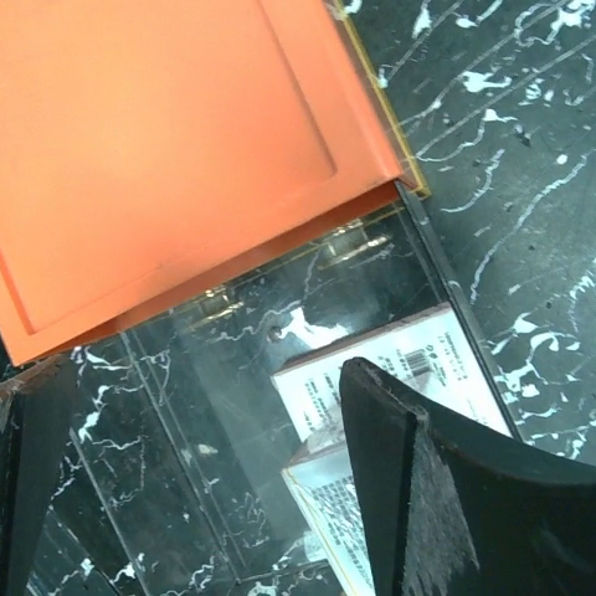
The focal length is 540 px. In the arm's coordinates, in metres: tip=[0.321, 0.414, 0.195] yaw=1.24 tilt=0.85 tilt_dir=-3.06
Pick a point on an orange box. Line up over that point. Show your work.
Orange box: pixel (160, 137)
Spot straight below the gripper: (343, 302)
Gap right in the image ≈ -0.029 m
Gap up in the image ≈ 0.069 m
Image right, in the arm's axes = (cos(yaw), sin(yaw)) = (cos(1.24), sin(1.24)) = (0.325, 0.946)
Image up, in the arm's axes = (-sin(yaw), cos(yaw)) = (-0.946, 0.325)
Move = gap right × image right + gap up × image up = -0.029 × (0.325, 0.946) + 0.069 × (-0.946, 0.325) = (-0.075, -0.005) m
Goal = tip + move = (0.321, 0.414) + (-0.075, -0.005) = (0.246, 0.409) m
Length of the move = √((-0.075)² + (-0.005)²) = 0.075 m
Lined up before the move (within 0.02 m)? 0.075 ≥ 0.02, so no
